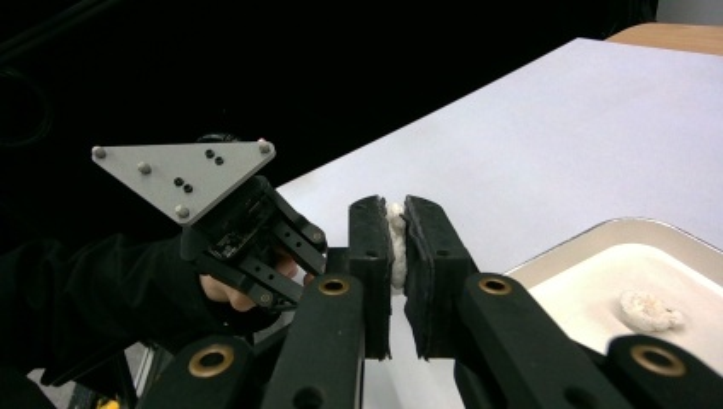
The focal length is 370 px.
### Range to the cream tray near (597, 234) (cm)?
25 cm.

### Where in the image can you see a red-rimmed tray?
I can't tell, because I don't see any red-rimmed tray.

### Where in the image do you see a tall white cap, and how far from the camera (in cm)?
This photo doesn't show any tall white cap.

